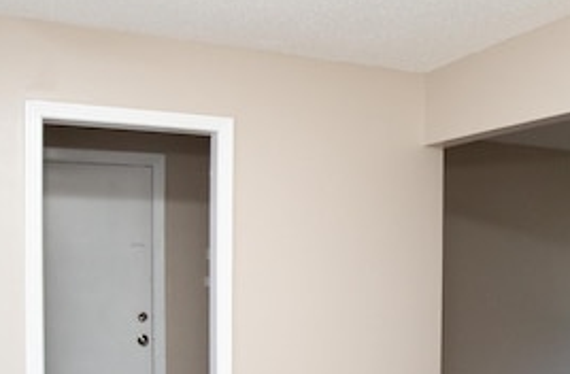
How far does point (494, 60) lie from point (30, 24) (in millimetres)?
1964

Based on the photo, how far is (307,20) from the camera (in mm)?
2592

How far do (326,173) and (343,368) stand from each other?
99 centimetres

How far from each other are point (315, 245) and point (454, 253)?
8.04ft

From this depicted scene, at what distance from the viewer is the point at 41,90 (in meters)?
2.69

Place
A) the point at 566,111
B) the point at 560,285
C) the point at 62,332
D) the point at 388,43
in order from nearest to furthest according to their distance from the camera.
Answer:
the point at 566,111
the point at 388,43
the point at 62,332
the point at 560,285

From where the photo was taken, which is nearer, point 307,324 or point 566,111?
point 566,111

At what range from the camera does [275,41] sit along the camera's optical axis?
2876mm

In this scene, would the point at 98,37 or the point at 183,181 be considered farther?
the point at 183,181

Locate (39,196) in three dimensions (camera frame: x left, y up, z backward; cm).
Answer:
(98, -5, -265)

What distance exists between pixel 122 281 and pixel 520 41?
2.91 metres

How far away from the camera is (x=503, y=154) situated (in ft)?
17.6

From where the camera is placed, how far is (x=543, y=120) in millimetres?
2524

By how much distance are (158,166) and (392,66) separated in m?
1.86

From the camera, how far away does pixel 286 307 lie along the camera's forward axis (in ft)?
9.74

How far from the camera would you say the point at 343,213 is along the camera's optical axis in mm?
3108

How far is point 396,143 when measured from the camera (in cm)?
325

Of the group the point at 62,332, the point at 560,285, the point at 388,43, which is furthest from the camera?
the point at 560,285

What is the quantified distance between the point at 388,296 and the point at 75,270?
212cm

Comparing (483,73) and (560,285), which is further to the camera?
(560,285)

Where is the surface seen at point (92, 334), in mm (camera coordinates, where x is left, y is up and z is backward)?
(1242, -983, -4152)

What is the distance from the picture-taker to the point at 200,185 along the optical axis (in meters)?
4.45

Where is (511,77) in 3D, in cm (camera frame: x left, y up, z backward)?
(-100, 47, -268)
